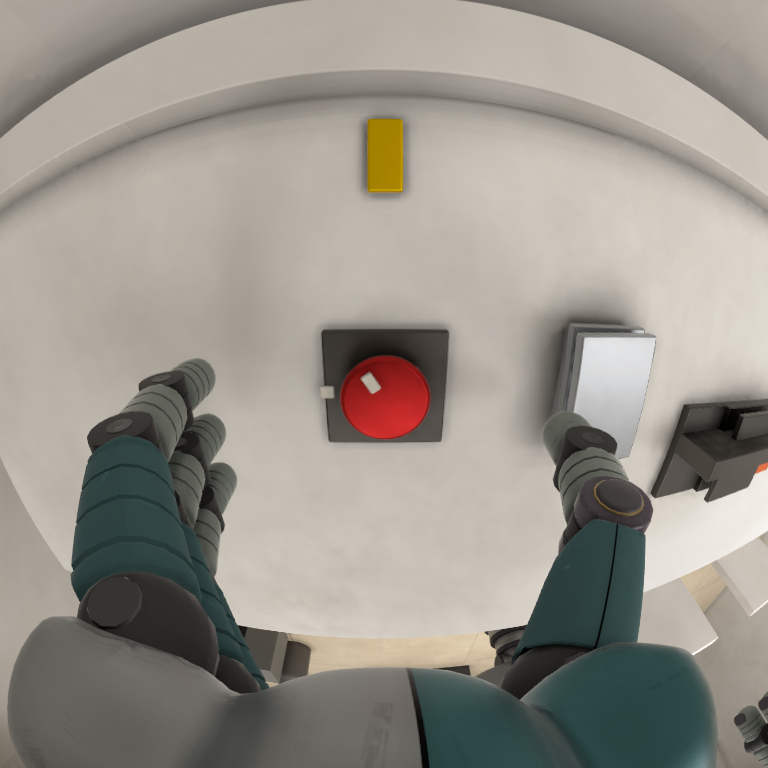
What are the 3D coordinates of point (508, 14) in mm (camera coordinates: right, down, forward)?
(83, -245, 121)

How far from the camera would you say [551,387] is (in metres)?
0.263

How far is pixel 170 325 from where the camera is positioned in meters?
0.241

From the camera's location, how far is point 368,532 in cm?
31.9

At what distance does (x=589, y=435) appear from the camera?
0.163 metres

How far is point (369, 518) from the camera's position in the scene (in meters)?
0.312

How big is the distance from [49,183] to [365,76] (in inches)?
12.64

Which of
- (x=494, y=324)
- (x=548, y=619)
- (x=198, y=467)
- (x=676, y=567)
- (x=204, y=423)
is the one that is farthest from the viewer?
(x=676, y=567)

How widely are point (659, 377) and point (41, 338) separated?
0.643m

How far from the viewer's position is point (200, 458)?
6.45 inches

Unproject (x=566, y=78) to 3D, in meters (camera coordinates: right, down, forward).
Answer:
(0.120, -0.200, 0.139)

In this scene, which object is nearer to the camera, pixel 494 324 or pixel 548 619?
pixel 548 619

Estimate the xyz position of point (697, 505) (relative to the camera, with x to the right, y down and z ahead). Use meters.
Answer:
(0.461, 0.179, 0.334)

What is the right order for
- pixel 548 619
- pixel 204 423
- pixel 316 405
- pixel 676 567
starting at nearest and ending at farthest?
pixel 548 619 → pixel 204 423 → pixel 316 405 → pixel 676 567

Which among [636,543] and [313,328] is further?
[313,328]

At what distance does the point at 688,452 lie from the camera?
258mm

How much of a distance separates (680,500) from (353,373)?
46.4 cm

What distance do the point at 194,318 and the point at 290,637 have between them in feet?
7.587

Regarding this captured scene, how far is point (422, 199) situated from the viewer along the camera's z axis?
0.211 metres

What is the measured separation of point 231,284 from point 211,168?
9.3cm

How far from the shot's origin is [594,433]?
16.4 cm

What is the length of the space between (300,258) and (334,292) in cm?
3.5

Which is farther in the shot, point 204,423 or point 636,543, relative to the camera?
point 204,423
